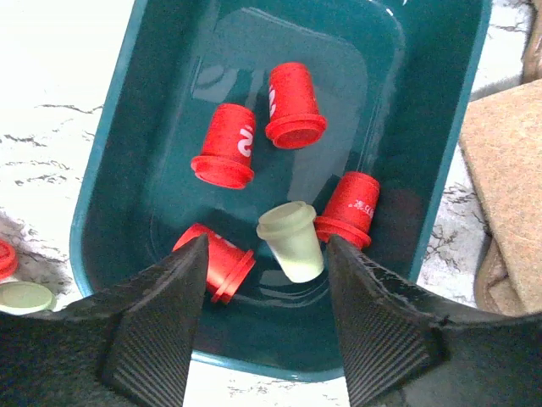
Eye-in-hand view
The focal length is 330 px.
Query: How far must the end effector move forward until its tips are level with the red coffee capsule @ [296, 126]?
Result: Something like 2.8 in.
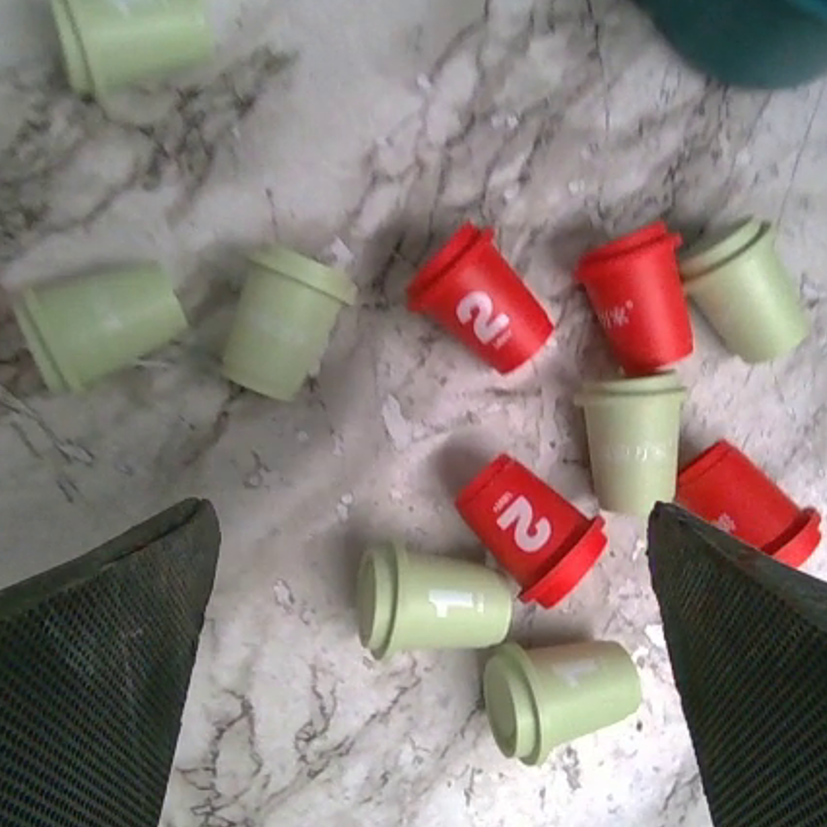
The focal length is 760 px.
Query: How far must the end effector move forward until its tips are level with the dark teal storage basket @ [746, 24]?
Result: Something like 6.5 in.
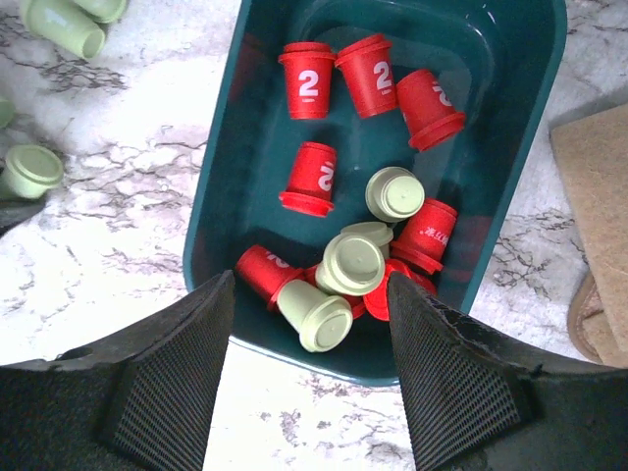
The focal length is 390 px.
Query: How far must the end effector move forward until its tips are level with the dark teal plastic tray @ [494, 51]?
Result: Something like 6.4 in.
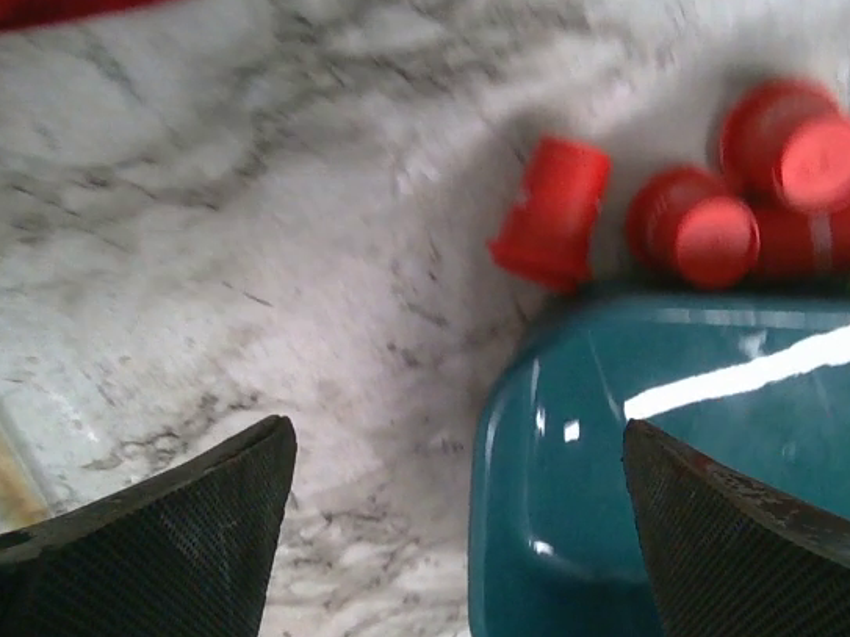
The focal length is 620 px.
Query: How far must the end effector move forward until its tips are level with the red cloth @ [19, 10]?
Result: Something like 5.0 in.
